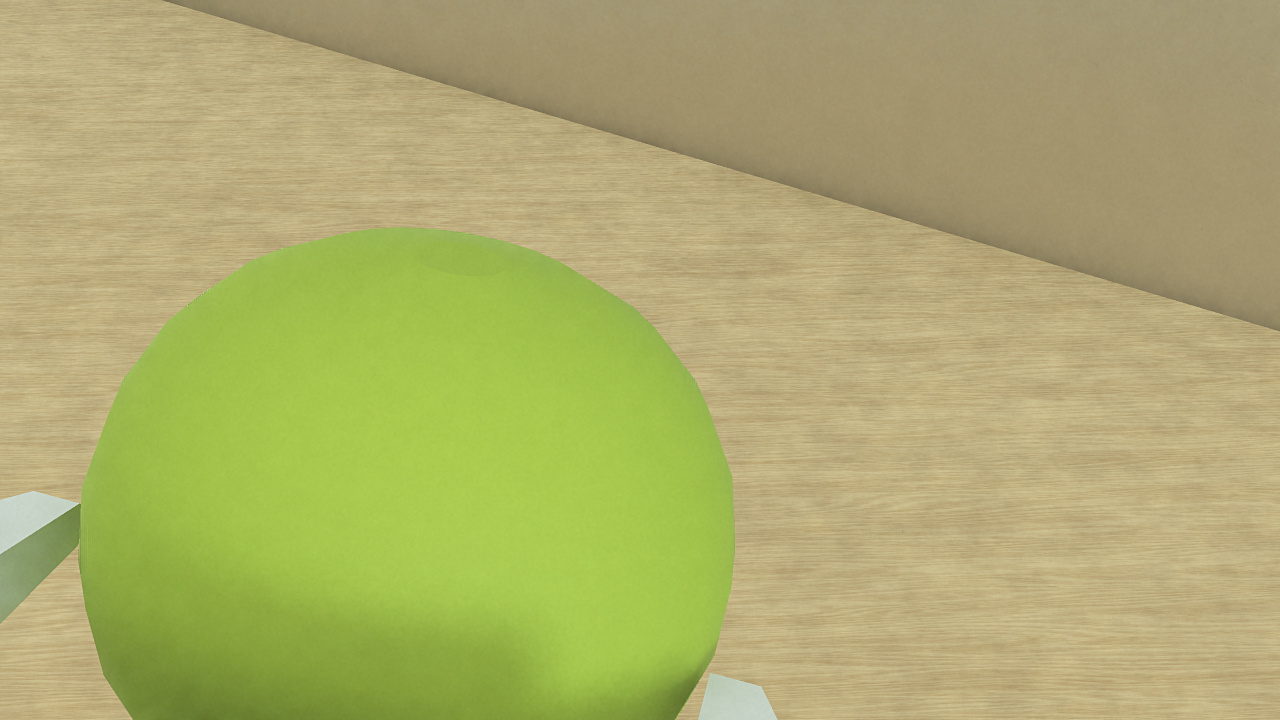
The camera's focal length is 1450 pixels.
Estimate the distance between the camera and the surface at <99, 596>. 15.9 cm.
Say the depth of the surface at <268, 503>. 14.5 cm.
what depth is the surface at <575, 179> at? 258.5 cm.
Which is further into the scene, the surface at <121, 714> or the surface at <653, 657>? The surface at <121, 714>.
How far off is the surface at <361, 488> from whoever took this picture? 14.4 cm.
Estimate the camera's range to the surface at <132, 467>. 15.5 cm.
